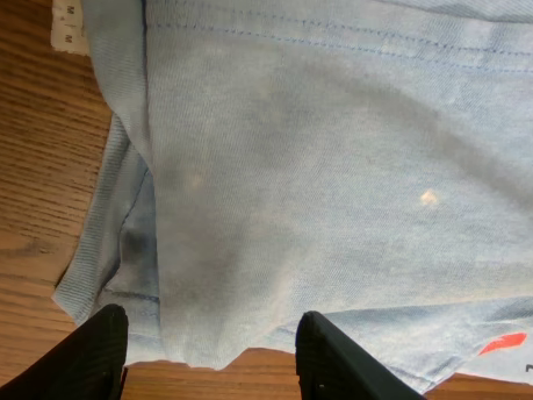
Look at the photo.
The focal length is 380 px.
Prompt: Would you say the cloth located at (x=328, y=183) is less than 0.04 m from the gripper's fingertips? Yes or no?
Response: no

